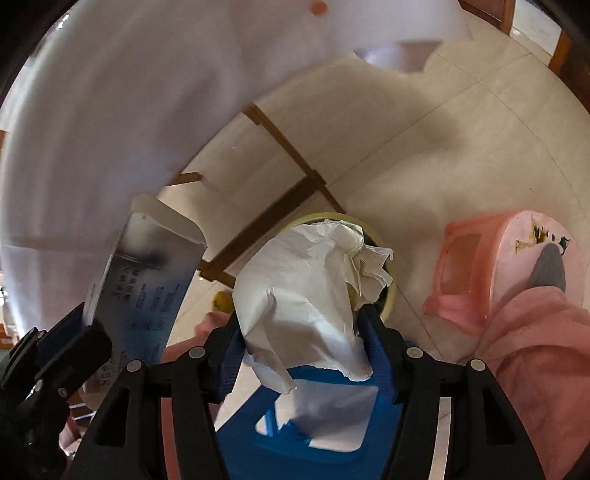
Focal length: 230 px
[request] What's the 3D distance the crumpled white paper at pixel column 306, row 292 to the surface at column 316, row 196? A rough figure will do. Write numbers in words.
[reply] Seventy-six centimetres
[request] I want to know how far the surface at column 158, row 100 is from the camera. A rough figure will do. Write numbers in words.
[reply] Eleven centimetres
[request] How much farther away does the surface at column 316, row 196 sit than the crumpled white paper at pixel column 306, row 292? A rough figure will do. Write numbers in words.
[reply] Seventy-three centimetres
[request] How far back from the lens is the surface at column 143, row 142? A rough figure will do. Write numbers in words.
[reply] Thirteen centimetres
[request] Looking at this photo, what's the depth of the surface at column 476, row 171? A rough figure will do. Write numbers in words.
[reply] Sixty-four centimetres
